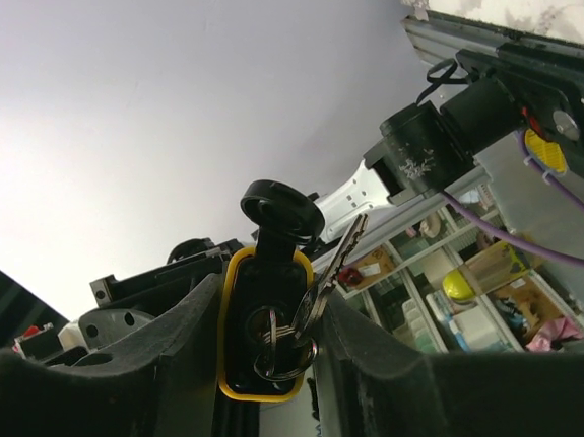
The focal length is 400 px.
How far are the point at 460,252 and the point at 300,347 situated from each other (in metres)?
2.616

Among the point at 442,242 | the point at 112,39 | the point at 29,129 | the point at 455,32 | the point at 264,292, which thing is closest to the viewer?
the point at 264,292

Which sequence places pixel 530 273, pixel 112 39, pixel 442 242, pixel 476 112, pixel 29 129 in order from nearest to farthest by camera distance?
pixel 476 112, pixel 112 39, pixel 29 129, pixel 530 273, pixel 442 242

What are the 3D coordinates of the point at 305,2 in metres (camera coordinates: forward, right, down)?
(0.593, 0.019, -0.320)

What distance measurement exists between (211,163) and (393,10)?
383 mm

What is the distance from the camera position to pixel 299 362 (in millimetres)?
126

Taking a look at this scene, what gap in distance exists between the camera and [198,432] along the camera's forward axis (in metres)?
0.094

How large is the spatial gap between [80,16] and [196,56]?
0.172 m

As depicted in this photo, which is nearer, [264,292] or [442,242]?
[264,292]

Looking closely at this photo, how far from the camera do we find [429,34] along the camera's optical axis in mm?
549

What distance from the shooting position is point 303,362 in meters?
0.125

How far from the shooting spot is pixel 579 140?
0.319 meters

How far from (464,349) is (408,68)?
5.778ft

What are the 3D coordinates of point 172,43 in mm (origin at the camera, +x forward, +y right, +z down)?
(608, -183, -268)

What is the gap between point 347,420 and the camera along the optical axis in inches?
2.75

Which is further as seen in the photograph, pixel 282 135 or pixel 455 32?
pixel 282 135

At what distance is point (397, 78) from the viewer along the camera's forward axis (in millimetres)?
663

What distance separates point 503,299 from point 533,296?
14.0 centimetres

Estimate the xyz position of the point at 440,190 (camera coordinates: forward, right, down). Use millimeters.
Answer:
(394, 146, -28)

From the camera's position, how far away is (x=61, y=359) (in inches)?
9.93

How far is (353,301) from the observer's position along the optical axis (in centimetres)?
263.1

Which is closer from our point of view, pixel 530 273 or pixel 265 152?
pixel 265 152

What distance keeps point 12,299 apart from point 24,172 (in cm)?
200.2
